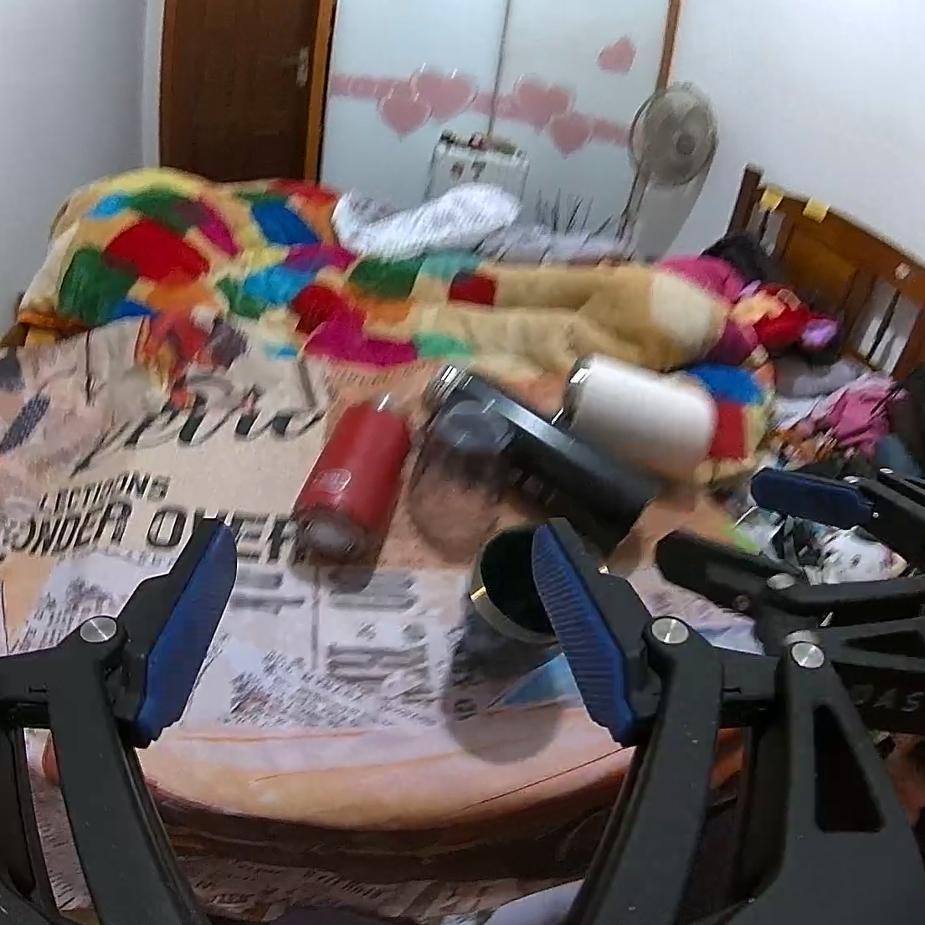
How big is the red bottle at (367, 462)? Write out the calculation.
Actual span ~ 12.0 cm
Endpoints: (321, 555), (394, 410)
Span in pixels = sqrt((394 - 321)**2 + (555 - 410)**2) = 162 px
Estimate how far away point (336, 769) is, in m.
0.23
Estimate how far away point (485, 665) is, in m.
0.29
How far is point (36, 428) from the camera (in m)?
0.55
